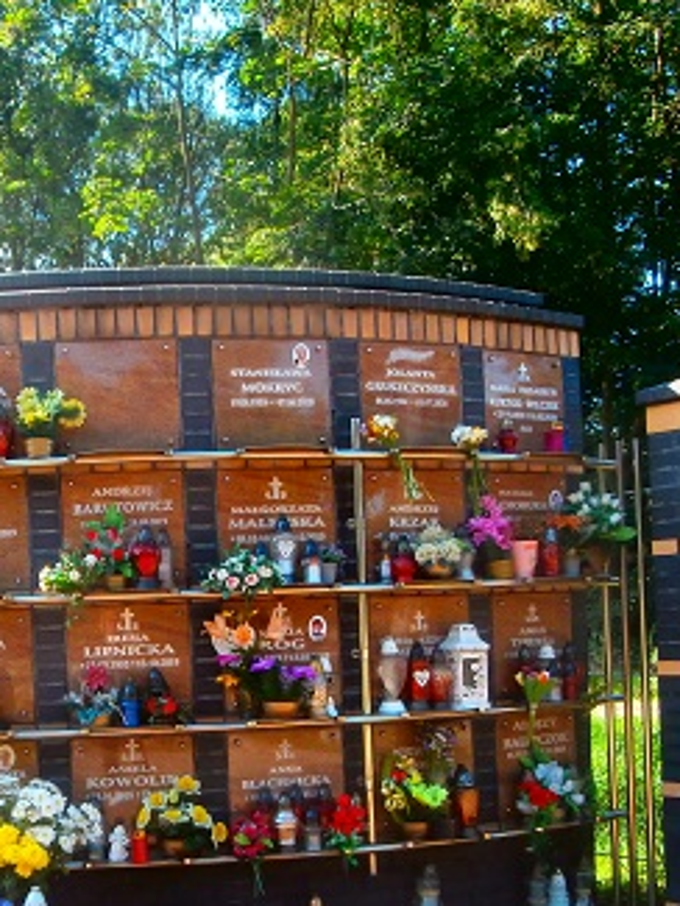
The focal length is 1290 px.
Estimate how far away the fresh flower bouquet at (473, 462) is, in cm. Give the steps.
Endpoints: (471, 424), (471, 508)
True span: about 34.6 cm
Apparent span = 508 - 424 = 84 px
Distance = focal length * true span / apparent span = 1290 * 34.6 / 84 = 531.4 cm
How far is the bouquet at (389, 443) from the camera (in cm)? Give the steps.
Endpoints: (375, 413), (410, 501)
True span: about 37.9 cm
Apparent span = sqrt((410 - 375)^2 + (501 - 413)^2) = 95 px
Distance = focal length * true span / apparent span = 1290 * 37.9 / 95 = 514.6 cm
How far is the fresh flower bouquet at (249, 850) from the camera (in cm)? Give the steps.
Endpoints: (239, 815), (263, 894)
True span: about 32.0 cm
Apparent span = sqrt((263 - 239)^2 + (894 - 815)^2) = 83 px
Distance = focal length * true span / apparent span = 1290 * 32.0 / 83 = 497.3 cm
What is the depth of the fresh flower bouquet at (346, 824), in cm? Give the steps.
Endpoints: (347, 792), (347, 865)
True span: about 29.1 cm
Apparent span = 865 - 792 = 73 px
Distance = focal length * true span / apparent span = 1290 * 29.1 / 73 = 514.2 cm
